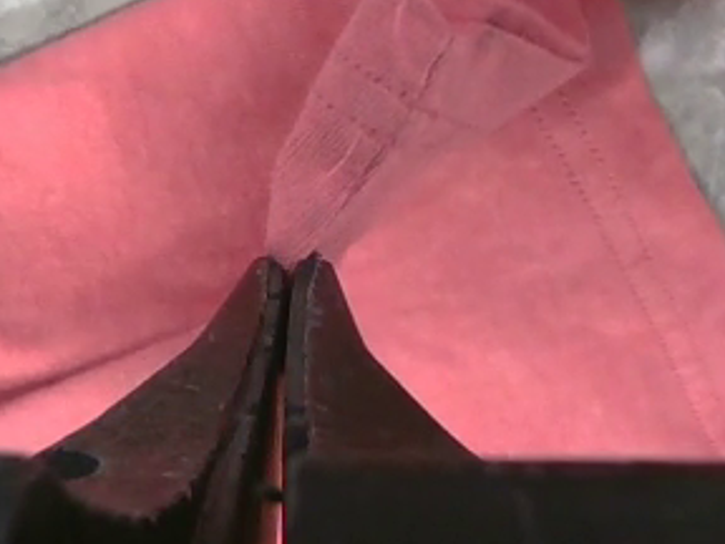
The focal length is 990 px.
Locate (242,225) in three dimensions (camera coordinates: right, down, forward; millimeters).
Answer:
(-23, -9, 191)

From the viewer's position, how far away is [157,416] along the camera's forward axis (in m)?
0.09

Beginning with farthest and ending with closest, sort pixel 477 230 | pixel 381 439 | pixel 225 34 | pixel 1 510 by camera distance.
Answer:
pixel 477 230, pixel 225 34, pixel 381 439, pixel 1 510

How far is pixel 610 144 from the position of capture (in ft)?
0.65

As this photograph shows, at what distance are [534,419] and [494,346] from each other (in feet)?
0.07

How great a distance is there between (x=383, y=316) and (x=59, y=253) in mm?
66

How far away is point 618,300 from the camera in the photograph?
0.21 meters

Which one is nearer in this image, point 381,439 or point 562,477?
point 562,477

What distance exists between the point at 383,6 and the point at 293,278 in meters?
0.05

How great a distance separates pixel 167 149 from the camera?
183 millimetres

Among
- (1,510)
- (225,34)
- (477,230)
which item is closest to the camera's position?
(1,510)

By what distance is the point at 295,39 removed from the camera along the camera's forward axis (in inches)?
7.02

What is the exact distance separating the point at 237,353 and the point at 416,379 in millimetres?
113

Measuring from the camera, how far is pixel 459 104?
17.2 cm

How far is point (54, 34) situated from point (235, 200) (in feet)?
0.15

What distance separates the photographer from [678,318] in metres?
0.22

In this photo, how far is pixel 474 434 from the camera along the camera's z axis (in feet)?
0.73

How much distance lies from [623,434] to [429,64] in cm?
10.8

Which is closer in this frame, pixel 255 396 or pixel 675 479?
pixel 675 479

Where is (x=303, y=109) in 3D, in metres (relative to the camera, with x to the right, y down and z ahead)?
(-0.010, -0.028, 0.171)

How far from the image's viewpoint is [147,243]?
0.19m

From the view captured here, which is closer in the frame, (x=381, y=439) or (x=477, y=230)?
(x=381, y=439)

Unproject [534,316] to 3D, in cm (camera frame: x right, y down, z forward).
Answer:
(3.6, 0.9, 21.1)
